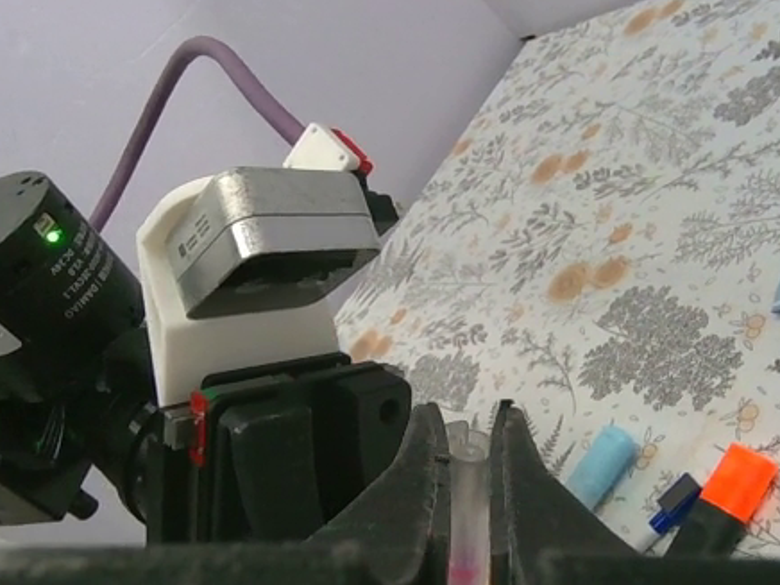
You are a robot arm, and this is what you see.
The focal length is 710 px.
Suppose a tracker confused the two and placed the bright orange cap seen at 737,487 at the light-blue cap seen at 610,457's location. In the image, is its error toward the left or right?
Left

In the camera's view, should the gripper head left or right to get from the light-blue cap seen at 610,457 to the bright orange cap seen at 737,487?
Right

